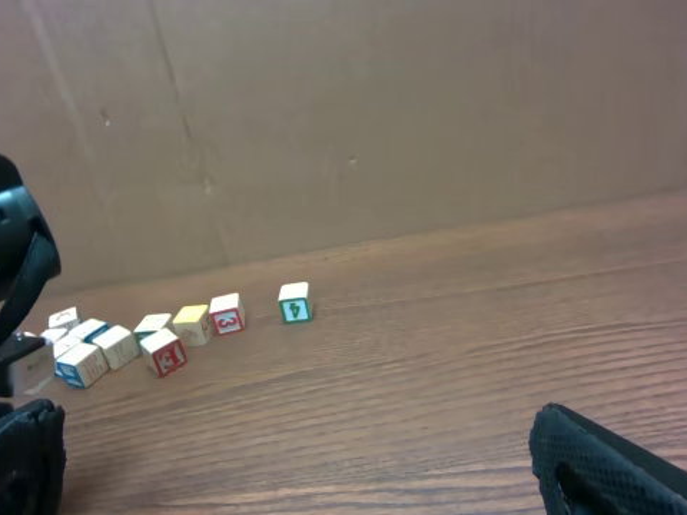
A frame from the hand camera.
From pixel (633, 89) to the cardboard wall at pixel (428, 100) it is 0.242 m.
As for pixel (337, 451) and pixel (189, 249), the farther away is pixel (189, 249).
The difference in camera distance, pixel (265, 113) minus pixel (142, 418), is 0.174 m.
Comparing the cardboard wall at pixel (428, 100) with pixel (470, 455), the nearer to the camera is pixel (470, 455).
